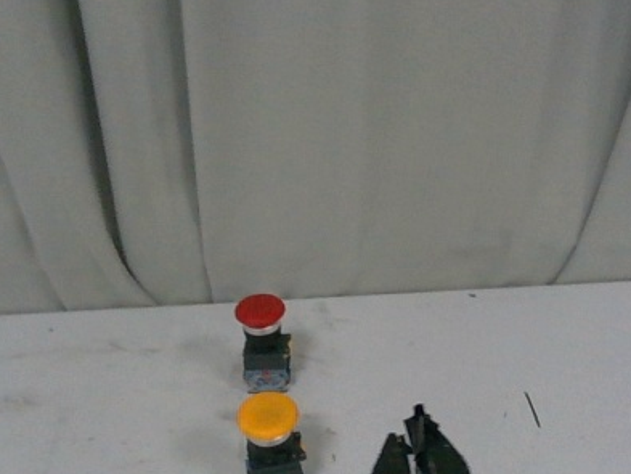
(1) the depth at the point at <331, 291>?
[a] 1018mm
[b] 1699mm
[c] 610mm
Solution: c
(2) Which one is more distant from the lens: the point at <31, 473> or the point at <8, 338>?
[a] the point at <8, 338>
[b] the point at <31, 473>
Solution: a
(3) So which is further, the point at <574, 431> or the point at <2, 219>?
[a] the point at <574, 431>
[b] the point at <2, 219>
Solution: b
